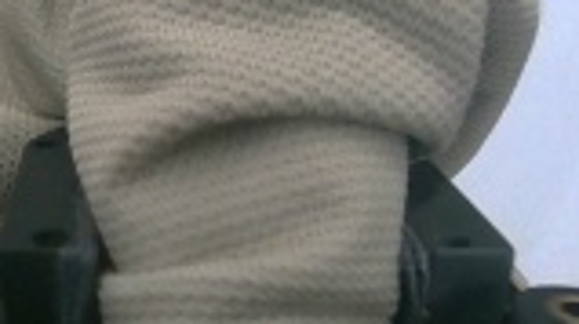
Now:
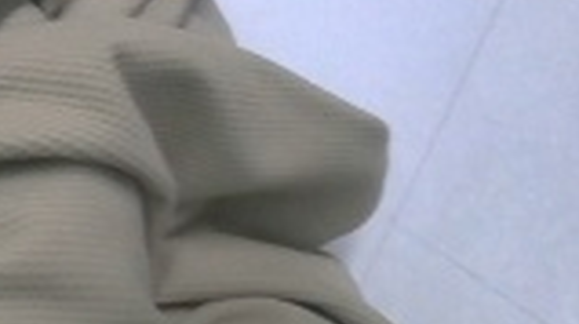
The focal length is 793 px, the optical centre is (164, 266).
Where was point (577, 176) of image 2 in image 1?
out of view
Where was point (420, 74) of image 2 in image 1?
out of view
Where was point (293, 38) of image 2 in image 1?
[492, 172]
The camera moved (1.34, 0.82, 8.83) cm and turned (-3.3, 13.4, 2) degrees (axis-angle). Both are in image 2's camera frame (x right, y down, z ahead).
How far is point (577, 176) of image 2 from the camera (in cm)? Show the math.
Same point in image 1: out of view, so can't triangulate
Estimated depth ≈ 22.1 cm
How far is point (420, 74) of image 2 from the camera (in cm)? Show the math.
Same point in image 1: out of view, so can't triangulate
Estimated depth ≈ 22.2 cm
